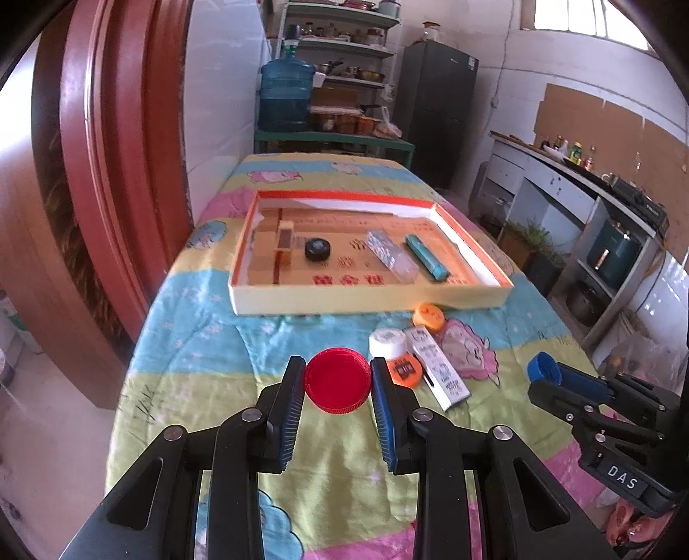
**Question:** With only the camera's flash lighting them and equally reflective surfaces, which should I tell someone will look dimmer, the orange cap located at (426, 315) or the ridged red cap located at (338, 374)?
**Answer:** The orange cap

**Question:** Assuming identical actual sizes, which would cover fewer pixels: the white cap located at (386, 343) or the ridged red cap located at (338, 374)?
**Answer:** The white cap

